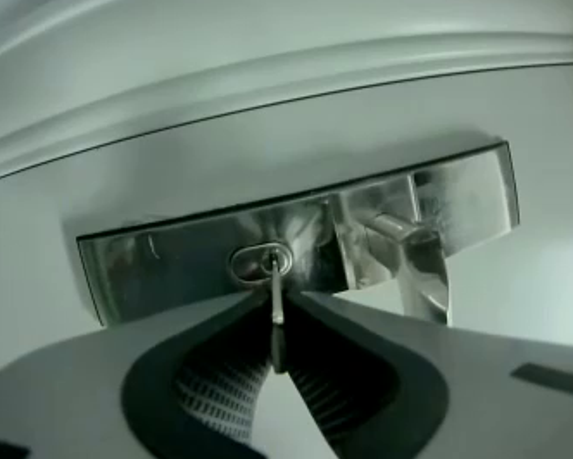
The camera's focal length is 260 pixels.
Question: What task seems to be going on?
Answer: Using a key in a door lock

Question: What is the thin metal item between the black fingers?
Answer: A key

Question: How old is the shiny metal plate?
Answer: Can't tell from the photo

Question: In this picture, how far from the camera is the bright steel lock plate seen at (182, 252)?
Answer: 159 millimetres

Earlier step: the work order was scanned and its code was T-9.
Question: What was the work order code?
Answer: T-9

